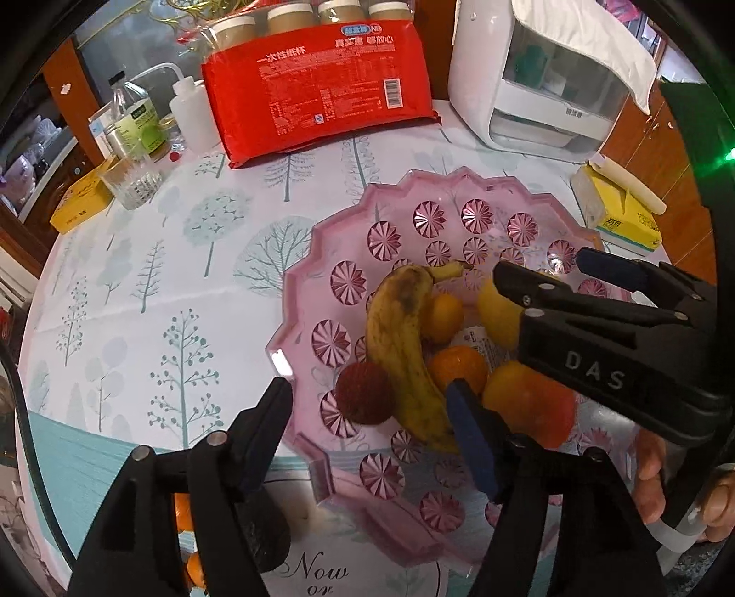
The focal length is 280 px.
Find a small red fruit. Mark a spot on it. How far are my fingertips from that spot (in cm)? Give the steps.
Where the fingertips would meet: pixel (365, 384), depth ≈ 13.1 cm
Small red fruit: pixel (363, 390), depth ≈ 13.5 cm
Ahead = object depth − fingertip depth = 13.5 − 13.1 = 0.4 cm
Right of the fingertips ≈ -0.1 cm
Down from the fingertips ≈ 0.4 cm
Straight-line distance = √(ahead² + right² + down²) = √(0.4² + (-0.1)² + 0.4²) = 0.6 cm
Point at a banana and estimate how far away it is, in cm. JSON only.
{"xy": [394, 316], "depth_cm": 16.7}
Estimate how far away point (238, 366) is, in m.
0.21
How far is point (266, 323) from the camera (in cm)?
22.0
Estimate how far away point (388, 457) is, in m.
0.15
